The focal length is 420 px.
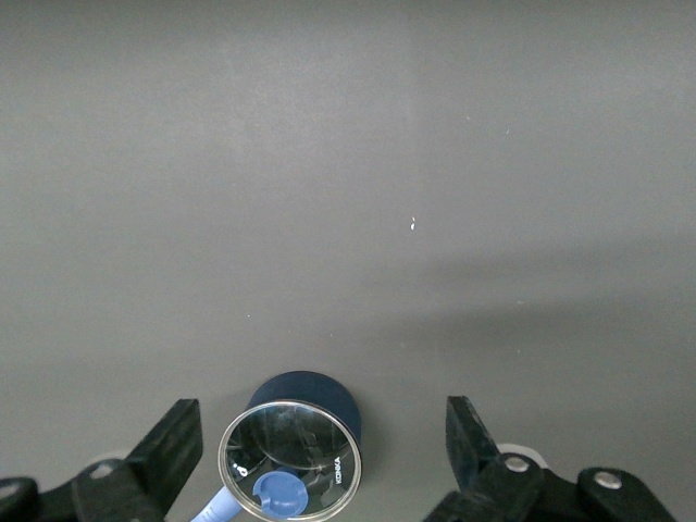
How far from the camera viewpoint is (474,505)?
84mm

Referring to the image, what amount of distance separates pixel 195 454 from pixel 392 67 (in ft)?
1.45

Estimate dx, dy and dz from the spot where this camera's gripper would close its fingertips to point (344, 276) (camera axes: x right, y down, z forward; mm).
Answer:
(1, -48, 363)

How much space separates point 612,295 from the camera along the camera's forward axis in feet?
1.67

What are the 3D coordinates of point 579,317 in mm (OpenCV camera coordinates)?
(282, 64, 519)

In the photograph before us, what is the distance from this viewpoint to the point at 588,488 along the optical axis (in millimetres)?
95

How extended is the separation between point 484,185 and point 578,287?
17.2cm

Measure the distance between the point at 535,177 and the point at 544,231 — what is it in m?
0.06

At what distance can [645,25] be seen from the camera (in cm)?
44.0

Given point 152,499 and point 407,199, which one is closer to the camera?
point 152,499

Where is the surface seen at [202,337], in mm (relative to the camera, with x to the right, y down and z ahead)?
(-198, 96, 560)

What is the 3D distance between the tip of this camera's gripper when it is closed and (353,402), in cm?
41.4

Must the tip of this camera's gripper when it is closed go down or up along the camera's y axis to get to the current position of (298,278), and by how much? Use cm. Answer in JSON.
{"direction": "up", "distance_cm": 4.5}

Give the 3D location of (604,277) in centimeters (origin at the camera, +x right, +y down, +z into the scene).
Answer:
(30.5, 1.5, 50.5)

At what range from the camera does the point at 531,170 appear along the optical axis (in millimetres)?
482

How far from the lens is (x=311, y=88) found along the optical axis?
0.48 m

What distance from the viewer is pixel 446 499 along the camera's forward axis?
86mm

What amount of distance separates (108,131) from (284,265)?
0.27 m

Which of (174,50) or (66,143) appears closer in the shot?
(174,50)

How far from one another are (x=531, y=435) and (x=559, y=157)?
0.36 meters

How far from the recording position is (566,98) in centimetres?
46.2

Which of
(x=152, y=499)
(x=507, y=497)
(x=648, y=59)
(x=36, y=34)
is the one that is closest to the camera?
(x=507, y=497)

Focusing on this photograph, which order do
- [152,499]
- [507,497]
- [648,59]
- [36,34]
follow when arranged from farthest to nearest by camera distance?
[36,34] → [648,59] → [152,499] → [507,497]

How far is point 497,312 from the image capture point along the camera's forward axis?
52.4 centimetres

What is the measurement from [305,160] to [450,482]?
47.7 centimetres

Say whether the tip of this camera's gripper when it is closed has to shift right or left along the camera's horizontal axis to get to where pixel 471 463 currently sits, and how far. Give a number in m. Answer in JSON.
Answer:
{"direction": "right", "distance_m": 0.044}

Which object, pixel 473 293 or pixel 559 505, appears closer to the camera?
pixel 559 505
